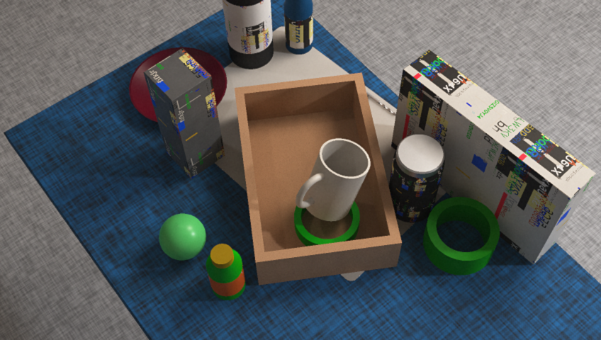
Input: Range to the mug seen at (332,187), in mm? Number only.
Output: 1058
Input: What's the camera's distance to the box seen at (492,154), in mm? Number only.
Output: 1029
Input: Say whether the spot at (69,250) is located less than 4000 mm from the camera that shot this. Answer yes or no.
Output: Yes
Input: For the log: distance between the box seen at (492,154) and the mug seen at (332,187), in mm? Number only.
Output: 216
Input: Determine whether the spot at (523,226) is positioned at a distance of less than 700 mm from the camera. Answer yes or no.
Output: No
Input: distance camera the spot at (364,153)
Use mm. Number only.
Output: 1080
